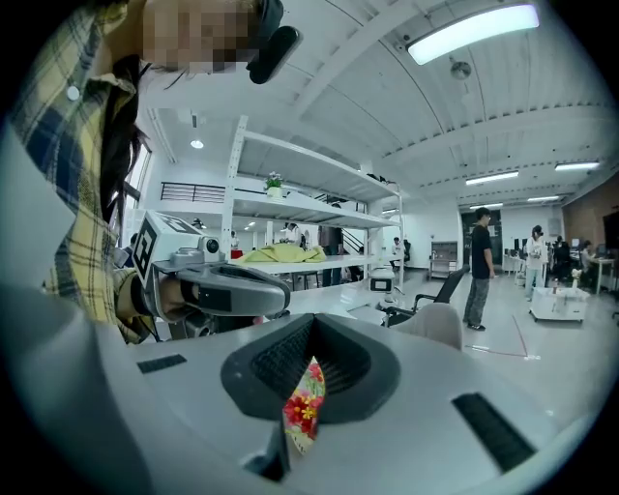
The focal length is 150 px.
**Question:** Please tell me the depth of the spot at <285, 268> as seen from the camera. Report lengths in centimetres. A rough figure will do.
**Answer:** 93

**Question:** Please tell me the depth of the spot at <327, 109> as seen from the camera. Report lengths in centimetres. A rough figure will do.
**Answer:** 152

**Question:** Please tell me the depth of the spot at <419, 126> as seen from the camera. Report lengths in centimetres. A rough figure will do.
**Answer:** 154

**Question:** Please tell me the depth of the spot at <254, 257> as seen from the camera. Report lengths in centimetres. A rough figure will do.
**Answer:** 104

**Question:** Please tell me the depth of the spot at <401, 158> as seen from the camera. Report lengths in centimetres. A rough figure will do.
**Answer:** 224

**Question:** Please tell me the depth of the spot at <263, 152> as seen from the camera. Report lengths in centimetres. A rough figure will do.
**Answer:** 99

